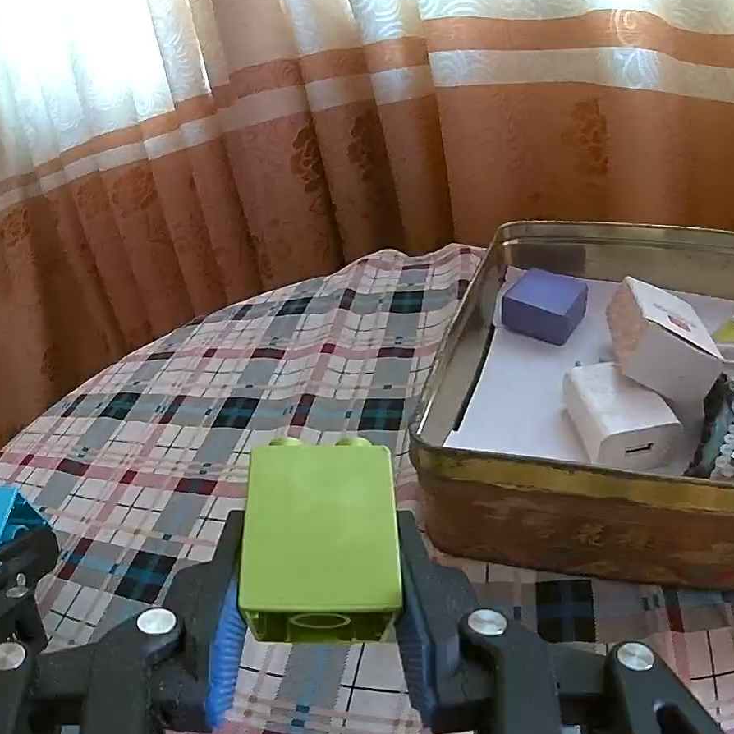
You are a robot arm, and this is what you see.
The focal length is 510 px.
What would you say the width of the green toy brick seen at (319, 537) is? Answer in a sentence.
In reality, the green toy brick seen at (319, 537) is 0.031 m wide.

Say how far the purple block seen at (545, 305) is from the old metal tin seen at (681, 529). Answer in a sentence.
From the purple block seen at (545, 305) to the old metal tin seen at (681, 529) it is 0.155 m.

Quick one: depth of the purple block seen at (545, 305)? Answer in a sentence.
The camera is separated from the purple block seen at (545, 305) by 0.242 m.

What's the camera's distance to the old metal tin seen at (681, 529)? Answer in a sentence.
The camera is separated from the old metal tin seen at (681, 529) by 0.114 m.

